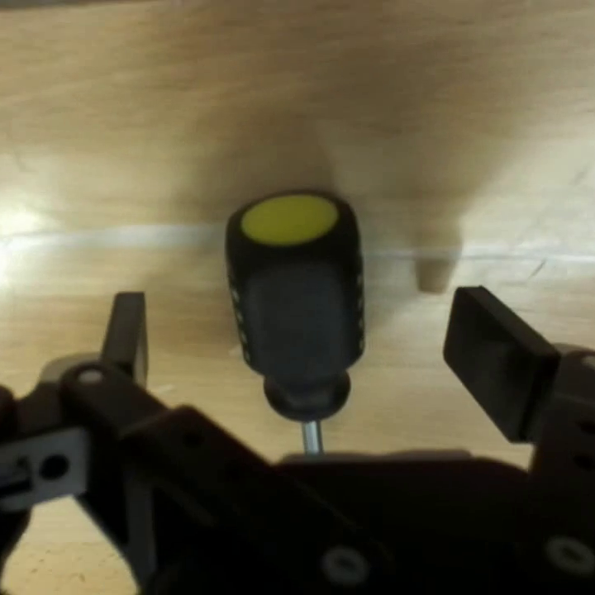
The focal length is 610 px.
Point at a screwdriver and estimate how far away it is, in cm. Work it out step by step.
Position in the image: (302, 306)
Endpoints: (234, 316), (363, 300)
Span in pixels = sqrt((363 - 234)**2 + (316 - 300)**2) = 130 px
Physical span ~ 3.1 cm
Depth = focal length * physical span / span in pixels = 610 * 3.1 / 130 = 14.5 cm
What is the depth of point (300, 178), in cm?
14.7
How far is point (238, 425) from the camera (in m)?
0.20
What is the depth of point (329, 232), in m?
0.14
